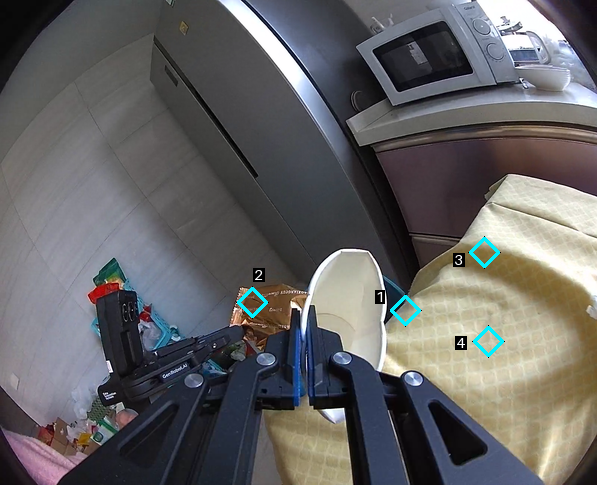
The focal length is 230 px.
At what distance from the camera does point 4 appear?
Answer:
12.2 cm
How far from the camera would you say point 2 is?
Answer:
24.8 cm
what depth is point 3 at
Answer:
16.6 cm
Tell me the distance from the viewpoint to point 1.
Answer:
19.5 cm
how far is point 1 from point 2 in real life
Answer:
16.2 cm
